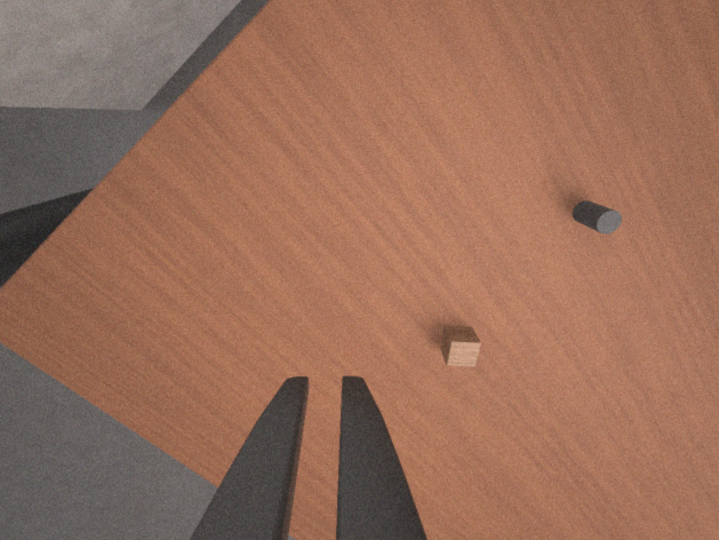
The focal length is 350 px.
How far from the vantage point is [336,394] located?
36.2 centimetres

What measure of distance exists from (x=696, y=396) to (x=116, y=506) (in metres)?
1.950

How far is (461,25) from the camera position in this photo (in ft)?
0.767

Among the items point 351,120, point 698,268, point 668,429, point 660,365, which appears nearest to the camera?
point 351,120

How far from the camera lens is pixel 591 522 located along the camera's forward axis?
0.457 m

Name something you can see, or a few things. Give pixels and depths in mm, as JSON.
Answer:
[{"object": "block", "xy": [460, 346], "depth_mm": 307}, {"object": "cap", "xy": [597, 216], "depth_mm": 259}]

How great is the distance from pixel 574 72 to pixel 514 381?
27.8cm

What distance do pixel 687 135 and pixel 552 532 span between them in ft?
1.625

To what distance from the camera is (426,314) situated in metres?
0.324

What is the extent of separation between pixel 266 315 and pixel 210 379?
0.323 ft

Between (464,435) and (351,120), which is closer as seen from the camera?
(351,120)

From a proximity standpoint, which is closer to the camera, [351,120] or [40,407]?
[351,120]

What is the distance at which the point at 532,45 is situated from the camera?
239 mm

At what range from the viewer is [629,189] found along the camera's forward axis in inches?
11.03

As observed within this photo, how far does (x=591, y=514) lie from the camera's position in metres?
0.450

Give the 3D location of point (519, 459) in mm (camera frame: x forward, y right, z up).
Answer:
(406, 187, -221)

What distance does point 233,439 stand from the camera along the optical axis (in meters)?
0.386

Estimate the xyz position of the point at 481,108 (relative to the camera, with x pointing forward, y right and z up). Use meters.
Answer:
(0.254, 0.089, 0.118)
